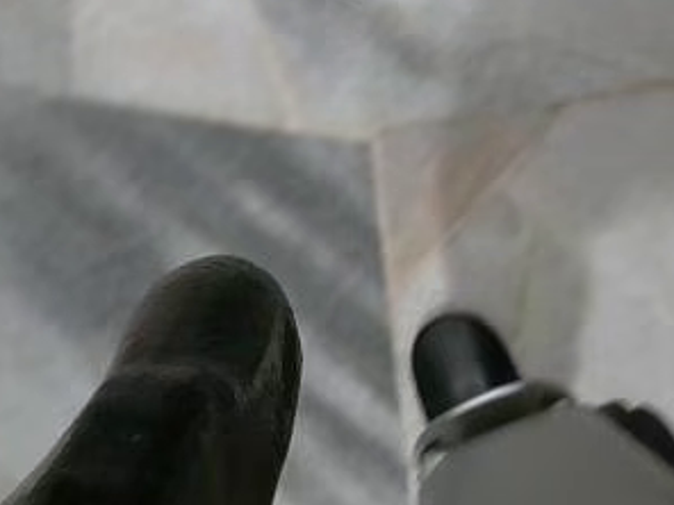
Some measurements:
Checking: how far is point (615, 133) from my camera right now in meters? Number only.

0.594

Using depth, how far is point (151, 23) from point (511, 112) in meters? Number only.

0.241

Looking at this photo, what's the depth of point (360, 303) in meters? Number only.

0.621

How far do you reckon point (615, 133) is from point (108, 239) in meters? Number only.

0.342

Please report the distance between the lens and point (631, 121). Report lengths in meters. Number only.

0.592

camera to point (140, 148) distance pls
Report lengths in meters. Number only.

0.635

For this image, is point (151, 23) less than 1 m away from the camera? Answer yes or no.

yes

